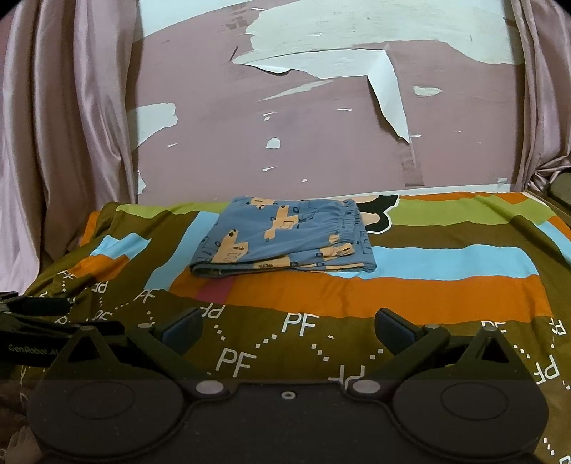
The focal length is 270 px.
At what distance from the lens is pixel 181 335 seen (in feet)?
0.356

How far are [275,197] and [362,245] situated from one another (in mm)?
264

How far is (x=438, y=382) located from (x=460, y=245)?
325 mm

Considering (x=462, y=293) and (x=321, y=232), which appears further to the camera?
(x=321, y=232)

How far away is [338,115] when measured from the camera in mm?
460

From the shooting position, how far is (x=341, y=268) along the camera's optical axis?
0.309 meters

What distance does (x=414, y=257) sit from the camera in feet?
1.017

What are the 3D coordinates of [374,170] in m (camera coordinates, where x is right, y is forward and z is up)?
(0.174, 0.507, 0.156)

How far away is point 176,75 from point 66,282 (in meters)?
0.442

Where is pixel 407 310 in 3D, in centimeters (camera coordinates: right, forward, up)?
(12.0, 24.6, -6.4)

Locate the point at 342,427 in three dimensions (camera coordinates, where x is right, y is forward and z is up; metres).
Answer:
(0.011, 0.043, -0.035)

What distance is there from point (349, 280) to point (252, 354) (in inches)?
5.38

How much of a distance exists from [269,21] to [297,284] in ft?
1.582

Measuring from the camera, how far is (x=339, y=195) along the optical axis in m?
0.538

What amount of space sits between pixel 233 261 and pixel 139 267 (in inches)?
6.67

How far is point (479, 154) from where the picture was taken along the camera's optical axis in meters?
0.463

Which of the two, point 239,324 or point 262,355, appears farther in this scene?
point 239,324

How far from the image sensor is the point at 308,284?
306 millimetres

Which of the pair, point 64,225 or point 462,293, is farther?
point 64,225

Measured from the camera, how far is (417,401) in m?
0.046

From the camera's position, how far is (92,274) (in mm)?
348
